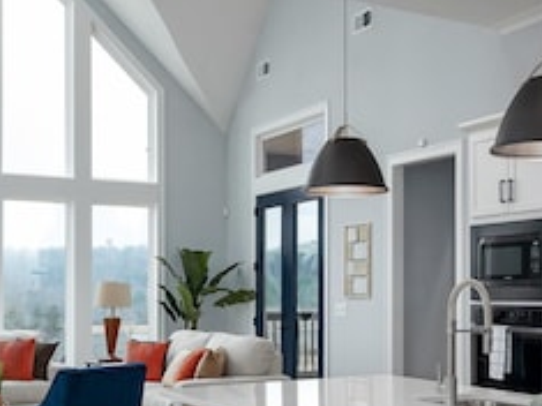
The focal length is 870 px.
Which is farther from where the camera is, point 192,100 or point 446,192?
point 192,100

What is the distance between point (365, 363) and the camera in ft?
24.1

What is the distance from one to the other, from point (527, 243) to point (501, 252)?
23 centimetres

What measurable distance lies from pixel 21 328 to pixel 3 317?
245 millimetres

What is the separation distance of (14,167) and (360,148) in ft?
22.1

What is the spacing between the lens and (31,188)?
9.80 metres

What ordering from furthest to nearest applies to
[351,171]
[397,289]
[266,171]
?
1. [266,171]
2. [397,289]
3. [351,171]

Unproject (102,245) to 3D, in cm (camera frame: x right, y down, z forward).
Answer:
(-187, 51, 1013)

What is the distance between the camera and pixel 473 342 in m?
5.35

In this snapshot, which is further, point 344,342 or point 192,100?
point 192,100

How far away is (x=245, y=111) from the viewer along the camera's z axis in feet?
32.9

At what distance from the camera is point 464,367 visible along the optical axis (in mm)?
5495

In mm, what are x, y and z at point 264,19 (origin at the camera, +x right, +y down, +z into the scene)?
(-42, -1900, 9533)

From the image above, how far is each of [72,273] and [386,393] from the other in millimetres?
7033

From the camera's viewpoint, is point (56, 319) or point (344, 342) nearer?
point (344, 342)

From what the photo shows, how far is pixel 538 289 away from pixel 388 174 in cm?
261

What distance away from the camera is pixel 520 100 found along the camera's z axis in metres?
2.76

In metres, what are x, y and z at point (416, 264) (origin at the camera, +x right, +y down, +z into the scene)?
(1.21, 0.51, 7.13)

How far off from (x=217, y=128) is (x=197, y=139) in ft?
0.95

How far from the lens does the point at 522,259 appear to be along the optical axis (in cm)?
491

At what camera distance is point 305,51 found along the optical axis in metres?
8.71

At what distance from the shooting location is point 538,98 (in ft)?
8.91

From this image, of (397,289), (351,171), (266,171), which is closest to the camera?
(351,171)
